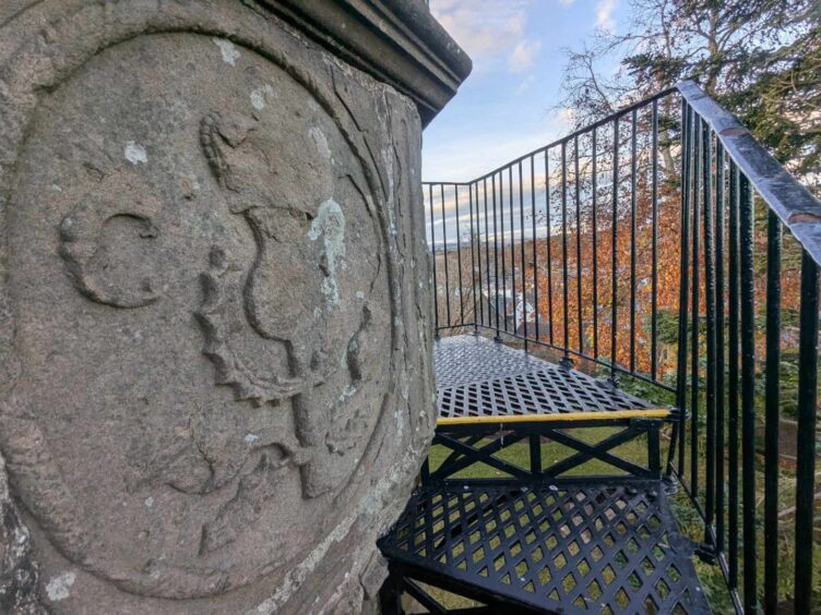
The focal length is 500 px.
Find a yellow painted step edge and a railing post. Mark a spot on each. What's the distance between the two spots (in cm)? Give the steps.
Yellow painted step edge: pixel (557, 417), depth ≈ 152.9 cm
Railing post: pixel (749, 390), depth ≈ 99.6 cm
Difference in the image plane ≈ 28.1 cm
Depth difference = 152.9 − 99.6 = 53.3 cm
Total distance = √(difference in the image plane² + depth difference²) = √(28.1² + 53.3²) = 60.3 cm
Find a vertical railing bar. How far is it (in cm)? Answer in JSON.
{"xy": [734, 381], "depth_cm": 108.2}
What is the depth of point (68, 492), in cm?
66.0
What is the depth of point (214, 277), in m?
0.788
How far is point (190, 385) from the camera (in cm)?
77.2
